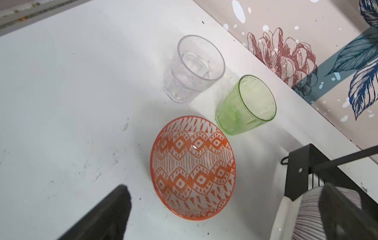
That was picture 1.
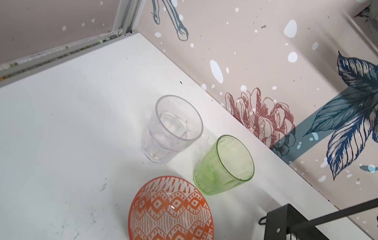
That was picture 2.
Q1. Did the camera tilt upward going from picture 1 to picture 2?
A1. Yes.

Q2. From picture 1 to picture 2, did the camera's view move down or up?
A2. Up.

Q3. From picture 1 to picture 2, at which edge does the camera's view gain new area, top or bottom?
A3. Top.

